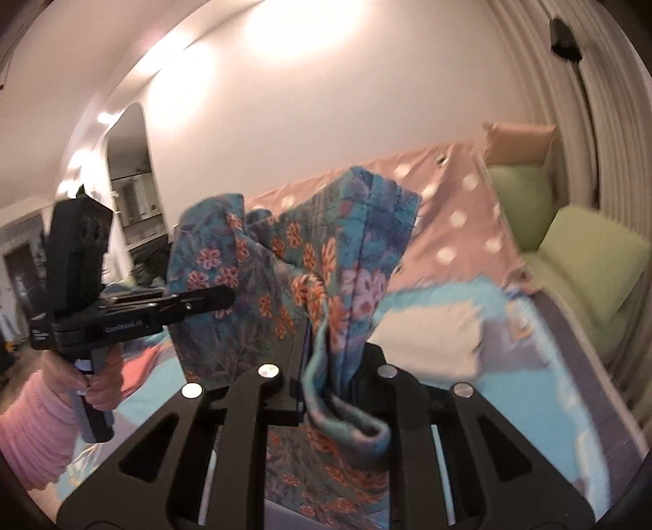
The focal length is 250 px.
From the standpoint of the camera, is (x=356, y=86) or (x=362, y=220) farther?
(x=356, y=86)

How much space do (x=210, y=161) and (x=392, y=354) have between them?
1.678 m

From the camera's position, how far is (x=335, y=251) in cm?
9.3

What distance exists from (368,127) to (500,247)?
87.8 centimetres

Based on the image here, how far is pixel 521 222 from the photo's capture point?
0.851 metres

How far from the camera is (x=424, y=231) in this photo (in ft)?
3.140

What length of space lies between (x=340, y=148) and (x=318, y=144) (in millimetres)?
127

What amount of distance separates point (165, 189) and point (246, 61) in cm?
122.4

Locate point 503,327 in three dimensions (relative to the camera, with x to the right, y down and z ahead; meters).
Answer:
(0.391, 0.148, 0.437)

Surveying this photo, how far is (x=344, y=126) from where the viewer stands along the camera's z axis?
3.985 ft

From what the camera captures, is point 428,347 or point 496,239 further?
point 496,239

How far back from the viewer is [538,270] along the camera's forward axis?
688 mm

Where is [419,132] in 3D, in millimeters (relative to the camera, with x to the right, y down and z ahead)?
(481, -656, 1111)

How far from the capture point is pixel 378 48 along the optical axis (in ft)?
3.328

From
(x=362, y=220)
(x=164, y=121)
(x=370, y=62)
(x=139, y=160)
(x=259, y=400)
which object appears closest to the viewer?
(x=259, y=400)

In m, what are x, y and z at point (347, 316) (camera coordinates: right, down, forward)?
(0.008, 0.020, 0.088)

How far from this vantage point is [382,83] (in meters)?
1.086

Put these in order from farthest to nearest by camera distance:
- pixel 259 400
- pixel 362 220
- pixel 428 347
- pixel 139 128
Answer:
pixel 139 128, pixel 428 347, pixel 362 220, pixel 259 400

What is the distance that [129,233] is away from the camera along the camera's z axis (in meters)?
2.940

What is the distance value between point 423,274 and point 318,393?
811 mm

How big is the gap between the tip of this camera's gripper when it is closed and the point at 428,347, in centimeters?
35.6

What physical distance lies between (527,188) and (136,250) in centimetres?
395.4

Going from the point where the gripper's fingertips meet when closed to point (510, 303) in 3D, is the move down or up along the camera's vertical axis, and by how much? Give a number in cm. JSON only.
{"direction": "down", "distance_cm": 7.4}

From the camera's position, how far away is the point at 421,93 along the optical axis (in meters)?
1.045

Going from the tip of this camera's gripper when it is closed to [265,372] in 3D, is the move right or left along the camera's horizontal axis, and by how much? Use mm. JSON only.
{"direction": "left", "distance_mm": 22}

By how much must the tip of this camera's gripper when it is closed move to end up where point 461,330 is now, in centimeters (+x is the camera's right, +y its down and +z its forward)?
(26.6, 10.2, 29.9)

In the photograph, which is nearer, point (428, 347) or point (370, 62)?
point (428, 347)
